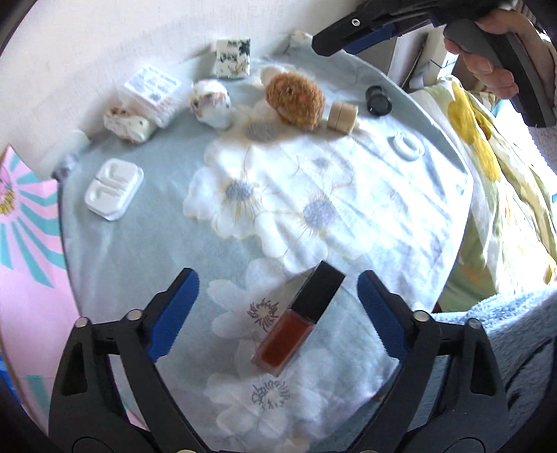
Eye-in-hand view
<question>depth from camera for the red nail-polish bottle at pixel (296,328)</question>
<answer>About 13.1 centimetres</answer>
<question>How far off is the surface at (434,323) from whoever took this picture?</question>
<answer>About 6.1 centimetres</answer>
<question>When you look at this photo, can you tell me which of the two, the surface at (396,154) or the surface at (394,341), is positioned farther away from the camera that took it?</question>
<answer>The surface at (396,154)</answer>
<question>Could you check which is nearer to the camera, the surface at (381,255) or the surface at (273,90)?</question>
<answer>The surface at (381,255)</answer>
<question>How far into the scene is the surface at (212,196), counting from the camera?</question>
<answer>About 19.1 centimetres</answer>
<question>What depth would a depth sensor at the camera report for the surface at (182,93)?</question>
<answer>About 20.2 centimetres</answer>
